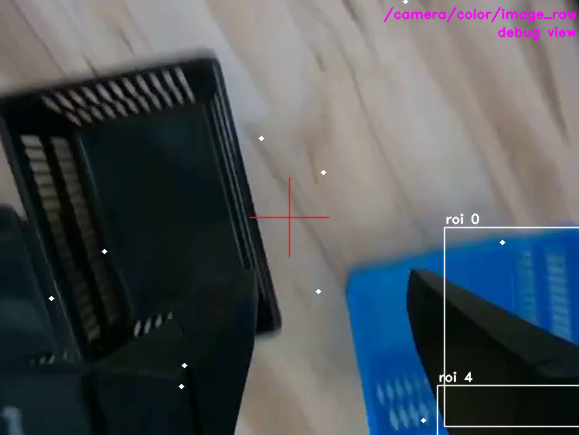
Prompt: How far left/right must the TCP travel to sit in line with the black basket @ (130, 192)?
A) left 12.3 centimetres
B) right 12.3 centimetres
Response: A

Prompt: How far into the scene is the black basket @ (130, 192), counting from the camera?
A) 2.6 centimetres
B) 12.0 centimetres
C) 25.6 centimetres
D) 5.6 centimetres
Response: C

